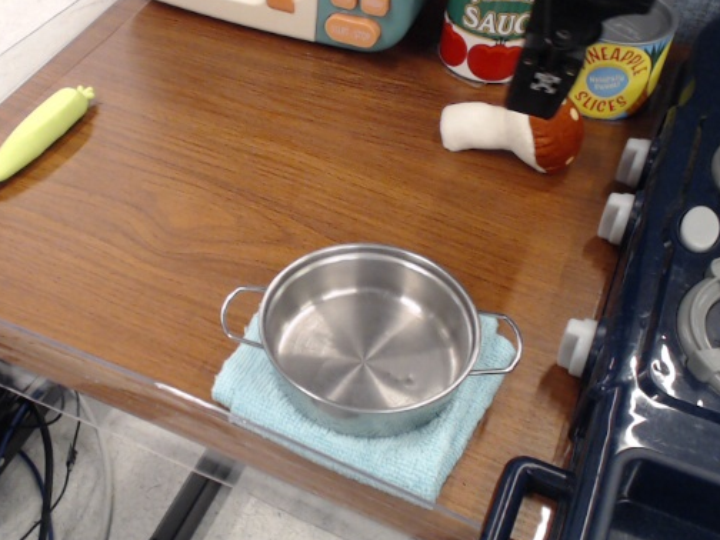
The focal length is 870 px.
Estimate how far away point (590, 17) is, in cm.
39.6
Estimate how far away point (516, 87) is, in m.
0.429
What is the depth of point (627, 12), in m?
0.401
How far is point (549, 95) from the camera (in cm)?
43.5
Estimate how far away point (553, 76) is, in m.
0.402
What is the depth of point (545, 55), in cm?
40.4
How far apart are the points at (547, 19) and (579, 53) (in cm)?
7.6
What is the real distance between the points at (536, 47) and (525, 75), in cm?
1.6
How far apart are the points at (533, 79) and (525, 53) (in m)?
0.014
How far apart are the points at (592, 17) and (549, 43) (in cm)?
2.1
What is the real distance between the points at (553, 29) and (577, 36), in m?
0.011
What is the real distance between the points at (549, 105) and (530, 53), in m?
0.044
